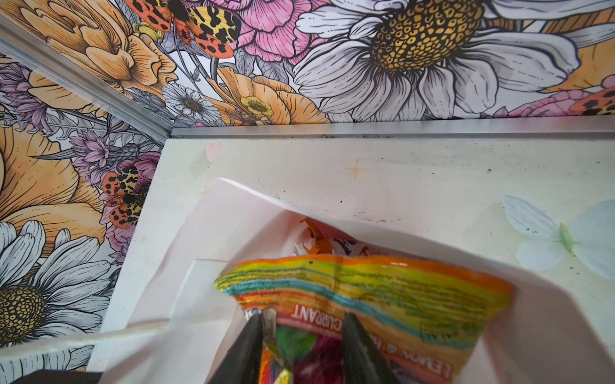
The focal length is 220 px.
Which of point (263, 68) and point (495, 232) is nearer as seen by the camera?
point (495, 232)

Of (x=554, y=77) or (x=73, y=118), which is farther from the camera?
(x=73, y=118)

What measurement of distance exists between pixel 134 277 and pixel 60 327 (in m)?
0.18

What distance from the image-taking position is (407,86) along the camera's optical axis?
295 mm

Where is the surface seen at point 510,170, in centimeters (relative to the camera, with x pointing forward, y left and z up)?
(27.6, -26.8, 4.0)

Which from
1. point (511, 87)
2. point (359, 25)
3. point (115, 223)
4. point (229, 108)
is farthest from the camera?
point (115, 223)

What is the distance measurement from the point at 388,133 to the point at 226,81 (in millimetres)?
292

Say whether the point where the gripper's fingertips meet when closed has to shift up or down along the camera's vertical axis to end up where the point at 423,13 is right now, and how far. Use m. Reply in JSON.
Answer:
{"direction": "up", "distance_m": 0.224}

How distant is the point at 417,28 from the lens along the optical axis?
8.79 inches

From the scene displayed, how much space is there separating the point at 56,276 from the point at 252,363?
2.150 ft

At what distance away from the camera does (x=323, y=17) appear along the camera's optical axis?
23.5 centimetres

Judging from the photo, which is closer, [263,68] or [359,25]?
[359,25]

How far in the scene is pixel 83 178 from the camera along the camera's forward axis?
488 millimetres

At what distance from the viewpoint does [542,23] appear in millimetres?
196

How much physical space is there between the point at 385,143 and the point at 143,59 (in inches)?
17.10

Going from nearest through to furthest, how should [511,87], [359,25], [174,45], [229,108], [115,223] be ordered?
[359,25] < [511,87] < [174,45] < [229,108] < [115,223]

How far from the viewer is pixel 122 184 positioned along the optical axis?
55.7cm

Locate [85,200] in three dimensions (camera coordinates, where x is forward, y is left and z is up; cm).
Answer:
(49.5, 49.6, 0.7)

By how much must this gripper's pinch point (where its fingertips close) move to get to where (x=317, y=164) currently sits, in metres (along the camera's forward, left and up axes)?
(0.291, -0.030, 0.116)

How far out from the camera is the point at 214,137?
1.718 ft

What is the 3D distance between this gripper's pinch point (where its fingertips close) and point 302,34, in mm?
293

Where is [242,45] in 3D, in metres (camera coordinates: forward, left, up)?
(0.295, 0.080, 0.203)

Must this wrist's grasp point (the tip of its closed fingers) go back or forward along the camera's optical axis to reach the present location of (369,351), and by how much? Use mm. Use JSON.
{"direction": "back", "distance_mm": 24}

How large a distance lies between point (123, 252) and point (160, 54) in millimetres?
484

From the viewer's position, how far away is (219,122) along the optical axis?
525mm

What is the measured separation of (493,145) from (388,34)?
199 mm

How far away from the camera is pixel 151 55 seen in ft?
1.18
